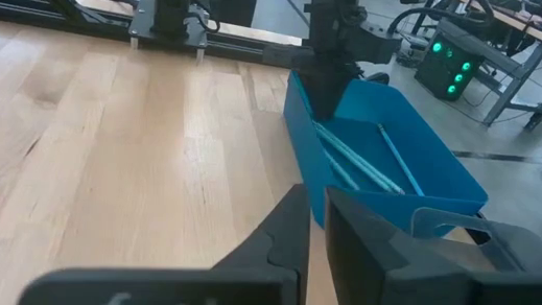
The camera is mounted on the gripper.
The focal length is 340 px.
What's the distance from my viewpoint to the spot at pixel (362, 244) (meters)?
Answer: 0.068 meters
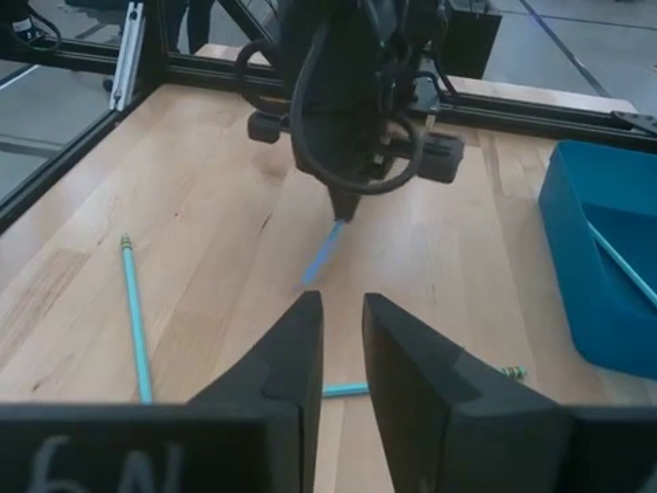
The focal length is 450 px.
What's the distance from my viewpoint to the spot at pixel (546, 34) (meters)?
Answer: 3.887 meters
